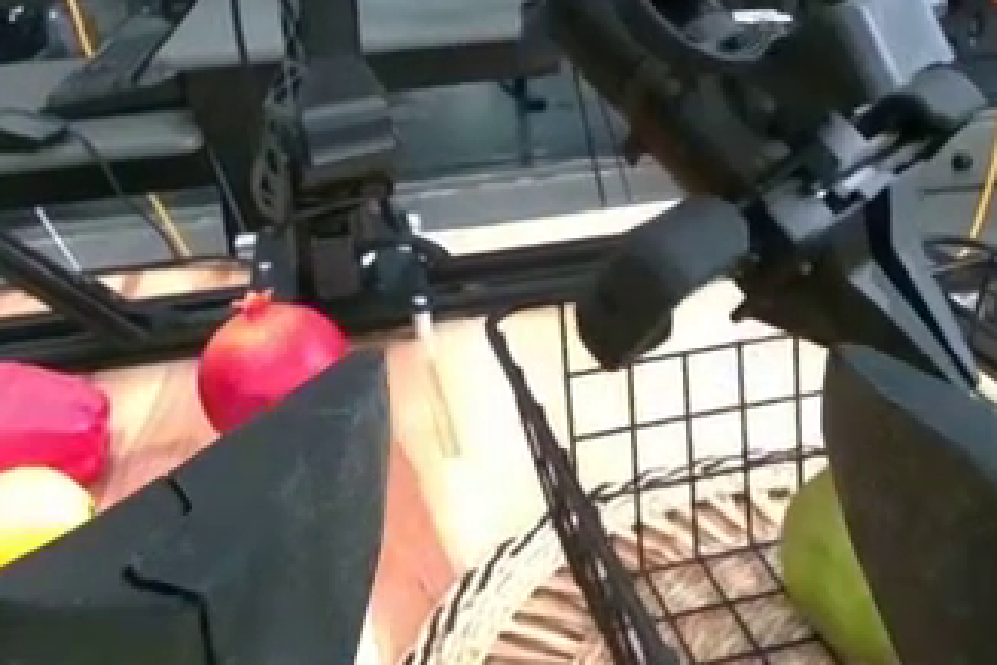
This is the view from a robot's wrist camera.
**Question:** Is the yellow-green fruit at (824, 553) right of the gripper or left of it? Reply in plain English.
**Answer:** Pretty sure it's right.

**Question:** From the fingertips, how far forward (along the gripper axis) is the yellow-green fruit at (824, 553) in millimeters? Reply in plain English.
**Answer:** Roughly 210 mm ahead of the tips.

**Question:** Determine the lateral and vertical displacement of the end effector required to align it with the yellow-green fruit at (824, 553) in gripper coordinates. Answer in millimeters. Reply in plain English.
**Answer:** The gripper should go 101 mm to the right and 197 mm down.

